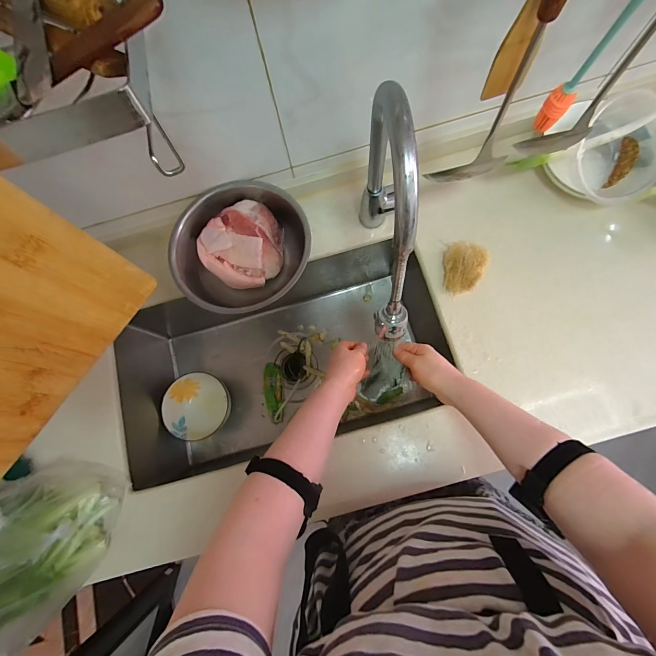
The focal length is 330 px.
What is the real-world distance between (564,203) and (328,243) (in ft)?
1.47

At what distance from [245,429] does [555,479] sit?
2.114 feet

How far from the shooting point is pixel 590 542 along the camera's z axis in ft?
0.99

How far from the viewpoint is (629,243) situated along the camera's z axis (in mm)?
598

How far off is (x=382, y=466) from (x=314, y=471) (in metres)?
0.20

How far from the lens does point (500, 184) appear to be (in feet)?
2.01

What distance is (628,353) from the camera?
56.8 cm

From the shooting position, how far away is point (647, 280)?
58.9cm

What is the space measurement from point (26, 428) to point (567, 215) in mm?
809

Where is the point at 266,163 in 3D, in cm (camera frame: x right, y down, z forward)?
(-12.1, -32.2, 64.0)

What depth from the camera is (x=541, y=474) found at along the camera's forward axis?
0.35m

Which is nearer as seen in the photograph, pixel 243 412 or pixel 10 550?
pixel 10 550

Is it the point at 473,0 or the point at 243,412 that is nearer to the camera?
the point at 473,0

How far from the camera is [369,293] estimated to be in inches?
34.07

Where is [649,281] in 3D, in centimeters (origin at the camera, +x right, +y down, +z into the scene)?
(57.8, -8.4, 58.9)

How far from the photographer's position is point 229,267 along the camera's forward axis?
585 millimetres

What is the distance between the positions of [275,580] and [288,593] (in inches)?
8.22

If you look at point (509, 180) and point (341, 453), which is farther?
point (509, 180)

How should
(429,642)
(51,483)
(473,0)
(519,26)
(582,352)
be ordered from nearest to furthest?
(429,642)
(519,26)
(473,0)
(51,483)
(582,352)

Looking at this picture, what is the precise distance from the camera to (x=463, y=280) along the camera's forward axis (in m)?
0.58

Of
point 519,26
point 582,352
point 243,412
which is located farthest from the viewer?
point 243,412

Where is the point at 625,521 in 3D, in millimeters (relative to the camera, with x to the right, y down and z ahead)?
(258, 168, 284)

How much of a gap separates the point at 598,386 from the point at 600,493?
0.33 m
